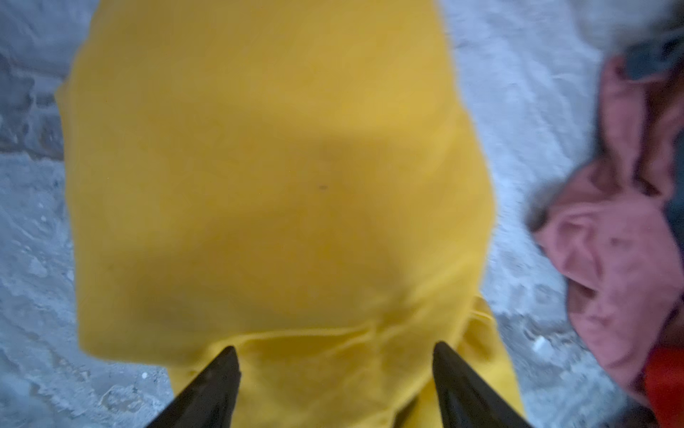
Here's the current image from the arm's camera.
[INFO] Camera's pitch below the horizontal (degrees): 79°
